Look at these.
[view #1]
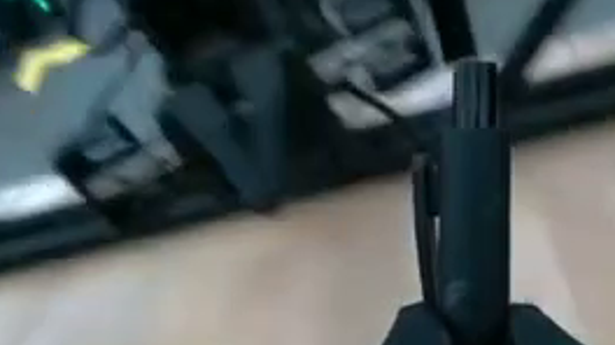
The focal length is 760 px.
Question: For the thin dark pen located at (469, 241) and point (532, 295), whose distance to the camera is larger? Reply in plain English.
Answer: Of the thin dark pen located at (469, 241) and point (532, 295), the one farther from the camera is point (532, 295).

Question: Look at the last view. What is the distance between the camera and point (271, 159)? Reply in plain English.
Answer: Along the camera's viewing axis, point (271, 159) is 32.8 cm out.

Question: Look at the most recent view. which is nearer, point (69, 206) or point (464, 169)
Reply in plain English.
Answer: Measured from the camera, the closer of point (69, 206) and point (464, 169) is point (464, 169).

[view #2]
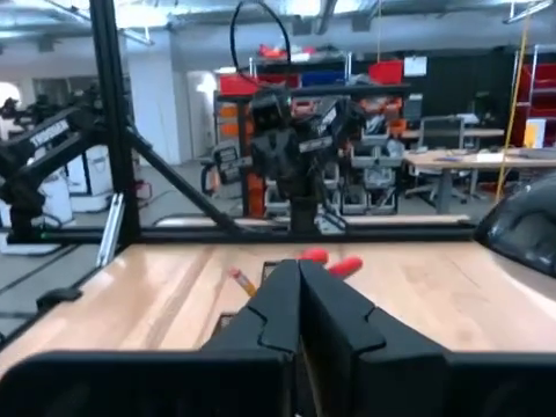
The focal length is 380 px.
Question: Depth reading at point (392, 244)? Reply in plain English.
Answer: Point (392, 244) is at a depth of 72.1 cm.

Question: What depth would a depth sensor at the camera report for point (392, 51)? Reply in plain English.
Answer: By my estimate, point (392, 51) is 422.5 cm from the camera.

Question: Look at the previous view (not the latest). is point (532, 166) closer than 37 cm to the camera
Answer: no

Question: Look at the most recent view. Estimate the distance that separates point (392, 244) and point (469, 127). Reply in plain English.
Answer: From point (392, 244) to point (469, 127) it is 383.7 cm.

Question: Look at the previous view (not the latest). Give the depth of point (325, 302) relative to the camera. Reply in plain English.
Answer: By my estimate, point (325, 302) is 51.2 cm from the camera.

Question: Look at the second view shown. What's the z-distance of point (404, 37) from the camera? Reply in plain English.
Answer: Along the camera's viewing axis, point (404, 37) is 421.4 cm out.

